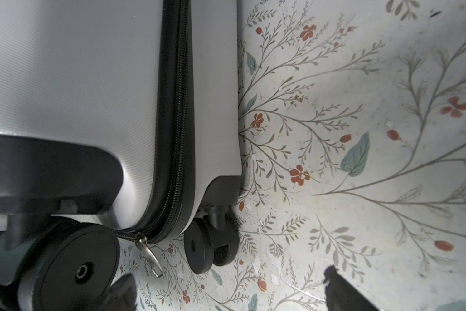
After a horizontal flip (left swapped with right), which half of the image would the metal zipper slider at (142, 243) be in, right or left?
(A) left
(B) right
B
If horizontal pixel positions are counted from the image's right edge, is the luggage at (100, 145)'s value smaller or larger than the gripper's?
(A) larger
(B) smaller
A
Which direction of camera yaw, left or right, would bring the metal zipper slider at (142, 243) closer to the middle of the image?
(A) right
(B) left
B
